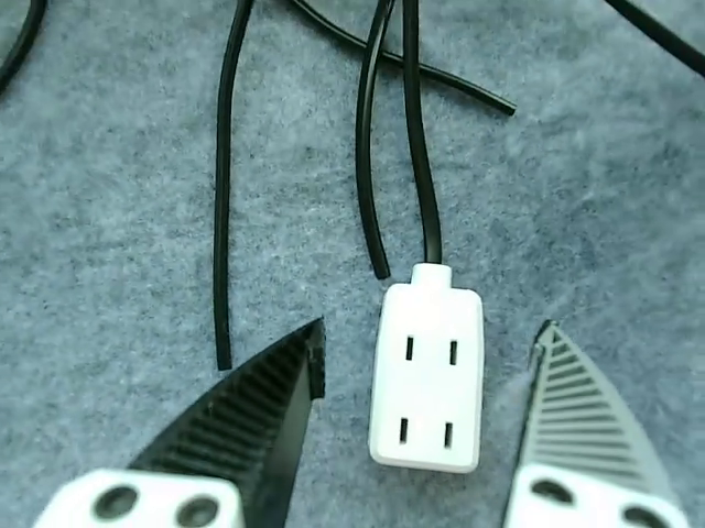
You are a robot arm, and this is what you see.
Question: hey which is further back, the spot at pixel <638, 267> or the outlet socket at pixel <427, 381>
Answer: The spot at pixel <638, 267>.

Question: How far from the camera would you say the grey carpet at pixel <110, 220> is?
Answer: 167 millimetres.

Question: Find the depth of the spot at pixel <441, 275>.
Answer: 148 millimetres.

